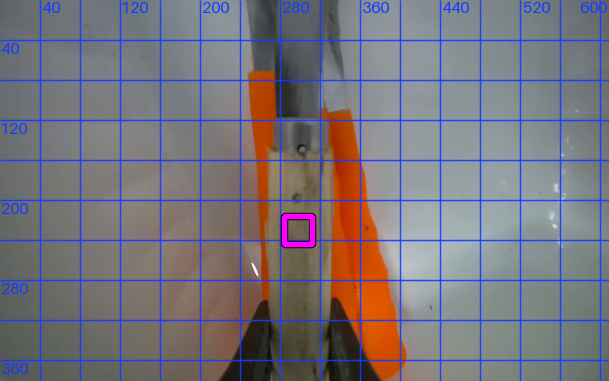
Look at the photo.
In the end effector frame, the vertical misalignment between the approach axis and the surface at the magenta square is 50 millimeters up.
